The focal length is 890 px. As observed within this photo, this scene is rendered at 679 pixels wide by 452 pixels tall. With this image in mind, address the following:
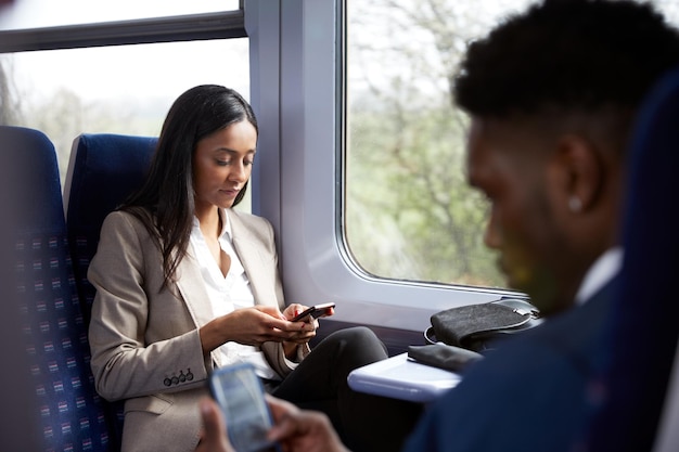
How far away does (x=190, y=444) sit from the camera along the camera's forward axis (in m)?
2.31

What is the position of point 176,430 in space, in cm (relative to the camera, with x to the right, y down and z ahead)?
(-42, 53, 230)

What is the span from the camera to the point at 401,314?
269cm

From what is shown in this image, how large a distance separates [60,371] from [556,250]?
5.39ft

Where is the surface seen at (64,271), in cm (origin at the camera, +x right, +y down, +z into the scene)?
(-70, 12, 229)

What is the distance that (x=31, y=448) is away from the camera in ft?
6.87

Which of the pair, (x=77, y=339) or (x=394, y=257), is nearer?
(x=77, y=339)

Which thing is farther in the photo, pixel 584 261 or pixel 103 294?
pixel 103 294

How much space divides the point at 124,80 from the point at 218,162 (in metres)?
0.67

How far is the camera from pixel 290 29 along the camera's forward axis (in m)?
2.78

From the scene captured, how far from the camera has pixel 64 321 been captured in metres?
2.25

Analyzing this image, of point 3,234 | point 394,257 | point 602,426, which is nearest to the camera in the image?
point 602,426

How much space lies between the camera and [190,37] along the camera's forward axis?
9.25 feet

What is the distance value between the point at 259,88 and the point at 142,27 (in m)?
0.42

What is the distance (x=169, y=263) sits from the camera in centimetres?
238

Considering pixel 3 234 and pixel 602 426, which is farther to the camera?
pixel 3 234

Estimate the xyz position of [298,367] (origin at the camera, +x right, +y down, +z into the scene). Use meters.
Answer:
(-0.11, 0.39, 2.47)

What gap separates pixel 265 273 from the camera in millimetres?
2717

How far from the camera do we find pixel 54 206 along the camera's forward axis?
89.5 inches

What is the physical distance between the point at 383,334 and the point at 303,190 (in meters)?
0.53

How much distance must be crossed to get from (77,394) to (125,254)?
37 centimetres

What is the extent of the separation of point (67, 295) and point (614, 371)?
178cm

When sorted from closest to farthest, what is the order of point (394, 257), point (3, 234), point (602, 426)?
point (602, 426), point (3, 234), point (394, 257)
